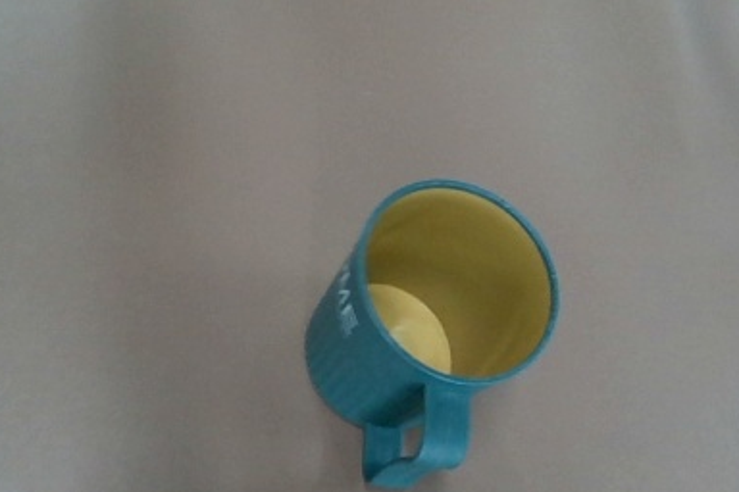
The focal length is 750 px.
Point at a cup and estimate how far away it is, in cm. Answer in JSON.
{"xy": [439, 308], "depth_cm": 35.0}
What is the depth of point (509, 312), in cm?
30.5
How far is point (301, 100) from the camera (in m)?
0.41
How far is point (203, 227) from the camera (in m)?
0.36
